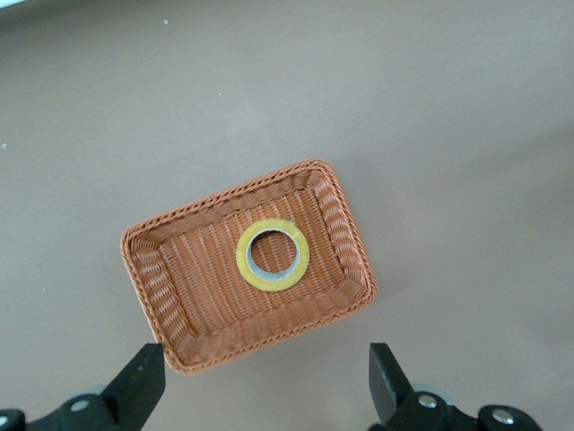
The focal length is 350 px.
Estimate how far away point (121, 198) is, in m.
0.569
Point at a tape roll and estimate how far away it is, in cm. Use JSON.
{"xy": [270, 282], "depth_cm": 52.7}
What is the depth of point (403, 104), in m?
0.581
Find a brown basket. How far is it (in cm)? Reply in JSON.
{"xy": [210, 318], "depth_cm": 57.4}
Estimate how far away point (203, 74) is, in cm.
56.7
